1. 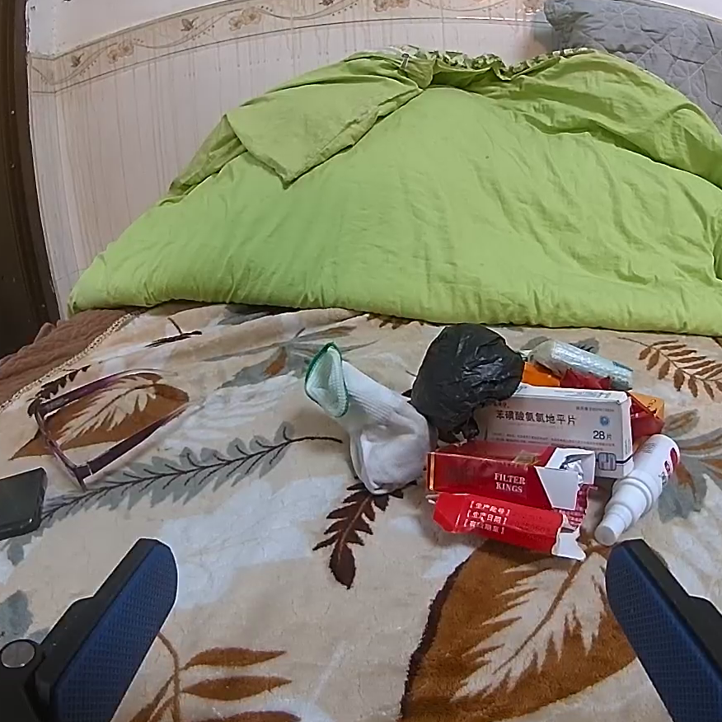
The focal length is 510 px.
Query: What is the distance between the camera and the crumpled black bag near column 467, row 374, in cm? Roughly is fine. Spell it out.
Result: thirty-one centimetres
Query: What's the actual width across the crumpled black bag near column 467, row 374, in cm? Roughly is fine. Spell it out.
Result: seven centimetres
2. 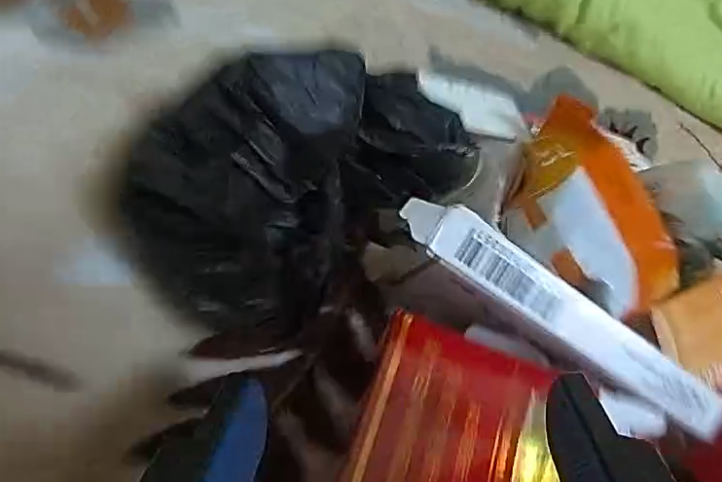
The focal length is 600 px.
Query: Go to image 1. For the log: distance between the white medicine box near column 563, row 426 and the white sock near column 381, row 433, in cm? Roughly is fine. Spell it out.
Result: eleven centimetres
